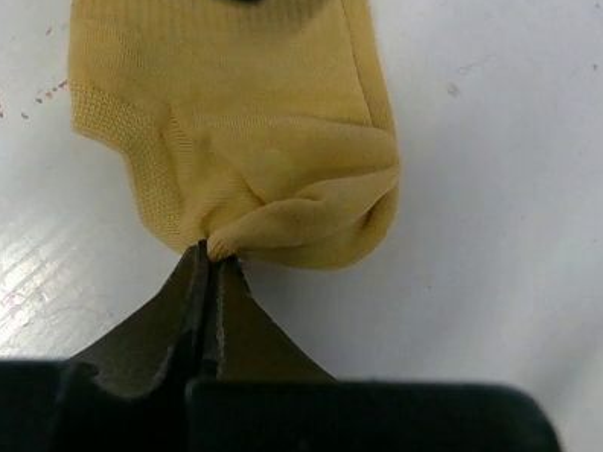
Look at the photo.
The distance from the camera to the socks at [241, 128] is 0.147 m.
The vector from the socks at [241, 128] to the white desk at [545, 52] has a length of 0.096 m.
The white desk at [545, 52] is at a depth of 0.180 m.
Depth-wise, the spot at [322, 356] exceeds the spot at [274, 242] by 0.021 m.
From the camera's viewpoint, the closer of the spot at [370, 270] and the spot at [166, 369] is the spot at [166, 369].
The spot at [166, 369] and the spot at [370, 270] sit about 0.097 m from each other.
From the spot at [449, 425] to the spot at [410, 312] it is 0.135 m.
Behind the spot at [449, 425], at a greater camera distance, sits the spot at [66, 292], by 0.115 m.
